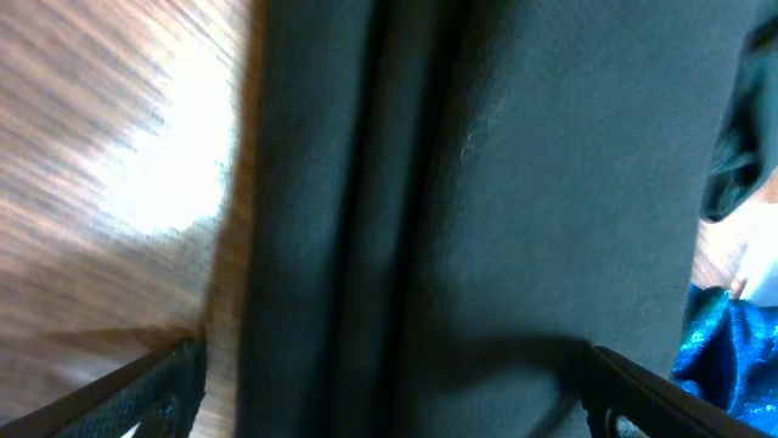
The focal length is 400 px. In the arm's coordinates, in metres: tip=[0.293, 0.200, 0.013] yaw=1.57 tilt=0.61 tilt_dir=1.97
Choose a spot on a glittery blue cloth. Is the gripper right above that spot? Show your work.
Glittery blue cloth: pixel (725, 370)
Spot straight below the gripper: (387, 359)
Error right in the picture ≈ 0.157 m
Error up in the picture ≈ -0.046 m
Picture right, in the arm's axes = (cos(yaw), sin(yaw)) = (cos(1.57), sin(1.57)) = (0.001, 1.000)
Picture up, in the arm's axes = (-sin(yaw), cos(yaw)) = (-1.000, 0.001)
Move = error right × picture right + error up × picture up = 0.157 × (0.001, 1.000) + (-0.046) × (-1.000, 0.001) = (0.046, 0.157) m
Goal = tip + move = (0.293, 0.200) + (0.046, 0.157) = (0.339, 0.357) m
Distance to move = √(0.046² + 0.157²) = 0.164 m
Lined up (within 0.02 m)? 0.164 ≥ 0.02, so no
